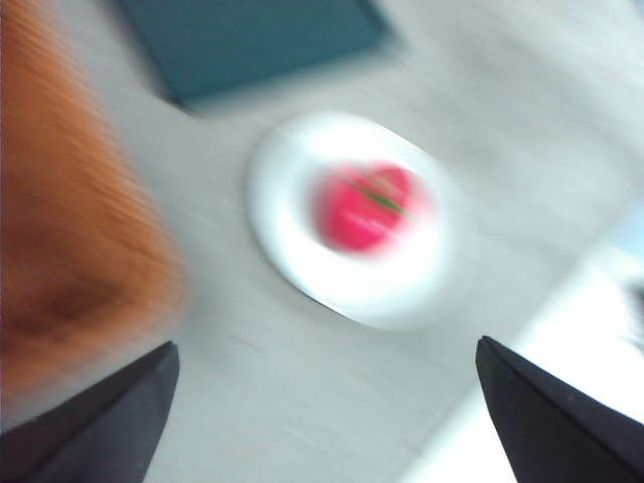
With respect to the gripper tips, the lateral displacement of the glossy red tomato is 2.6cm to the right.
